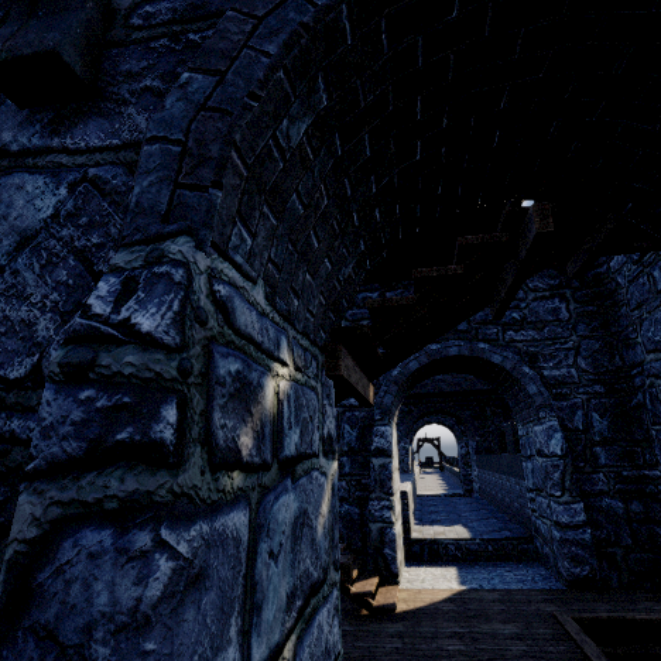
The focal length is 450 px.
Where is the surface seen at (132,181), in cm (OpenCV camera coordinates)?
(-67, -51, 155)

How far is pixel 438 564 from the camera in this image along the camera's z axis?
32.1ft

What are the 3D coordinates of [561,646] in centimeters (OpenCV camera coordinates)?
(279, 379, 549)

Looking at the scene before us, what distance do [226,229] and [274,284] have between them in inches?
20.3

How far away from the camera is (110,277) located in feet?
4.33

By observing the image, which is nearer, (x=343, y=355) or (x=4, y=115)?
(x=4, y=115)

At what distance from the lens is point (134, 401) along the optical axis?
1.12 metres

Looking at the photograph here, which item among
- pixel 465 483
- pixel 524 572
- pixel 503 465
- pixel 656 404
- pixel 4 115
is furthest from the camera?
pixel 465 483

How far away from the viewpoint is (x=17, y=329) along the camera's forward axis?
1.48 metres

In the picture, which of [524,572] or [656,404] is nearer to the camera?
[656,404]

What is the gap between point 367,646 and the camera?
5789 mm

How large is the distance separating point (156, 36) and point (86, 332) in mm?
1238

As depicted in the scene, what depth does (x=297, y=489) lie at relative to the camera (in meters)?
2.14

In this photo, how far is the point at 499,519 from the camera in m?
12.7

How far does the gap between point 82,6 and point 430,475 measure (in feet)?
180

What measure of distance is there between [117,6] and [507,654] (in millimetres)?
6831

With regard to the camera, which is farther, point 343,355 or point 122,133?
point 343,355

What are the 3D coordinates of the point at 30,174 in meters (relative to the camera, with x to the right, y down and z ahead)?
(-1.07, -0.56, 1.64)

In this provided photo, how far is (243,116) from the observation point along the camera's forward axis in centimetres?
145

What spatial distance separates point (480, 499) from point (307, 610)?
18082 millimetres

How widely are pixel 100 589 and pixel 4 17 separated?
88.8 inches

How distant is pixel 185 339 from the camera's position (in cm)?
125

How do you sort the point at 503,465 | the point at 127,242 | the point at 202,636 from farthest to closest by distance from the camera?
the point at 503,465 → the point at 127,242 → the point at 202,636
